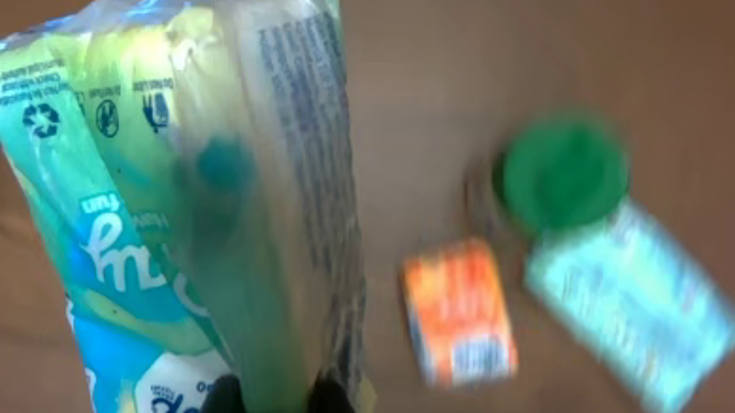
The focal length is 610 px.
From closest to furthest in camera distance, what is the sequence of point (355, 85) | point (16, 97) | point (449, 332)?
point (16, 97) → point (449, 332) → point (355, 85)

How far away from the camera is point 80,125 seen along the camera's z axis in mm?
77

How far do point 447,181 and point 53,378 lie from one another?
28.9 cm

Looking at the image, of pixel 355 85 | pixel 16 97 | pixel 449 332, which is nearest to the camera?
pixel 16 97

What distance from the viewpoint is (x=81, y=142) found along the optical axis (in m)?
0.078

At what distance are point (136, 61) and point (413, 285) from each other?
32.0 cm

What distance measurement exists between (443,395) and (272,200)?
1.152 ft

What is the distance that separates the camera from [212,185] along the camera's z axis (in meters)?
0.074

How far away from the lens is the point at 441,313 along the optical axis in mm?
378

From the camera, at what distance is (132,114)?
0.237 ft

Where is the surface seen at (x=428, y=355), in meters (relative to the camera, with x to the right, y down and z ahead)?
(0.035, 0.090, 0.379)

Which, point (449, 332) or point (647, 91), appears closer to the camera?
point (449, 332)

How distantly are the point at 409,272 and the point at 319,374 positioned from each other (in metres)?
0.292

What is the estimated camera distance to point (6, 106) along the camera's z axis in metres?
0.077

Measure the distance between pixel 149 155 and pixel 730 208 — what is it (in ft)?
1.434

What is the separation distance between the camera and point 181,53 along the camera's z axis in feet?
0.226

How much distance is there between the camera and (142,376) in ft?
0.312

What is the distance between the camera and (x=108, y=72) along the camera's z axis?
0.072m

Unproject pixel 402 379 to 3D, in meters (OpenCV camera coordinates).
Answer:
(0.021, 0.111, 0.400)

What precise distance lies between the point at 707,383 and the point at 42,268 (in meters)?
0.436

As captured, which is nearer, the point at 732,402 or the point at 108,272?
the point at 108,272

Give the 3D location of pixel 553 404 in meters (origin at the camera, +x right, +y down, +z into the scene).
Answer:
(0.116, 0.125, 0.407)

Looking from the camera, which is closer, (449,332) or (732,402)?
(449,332)
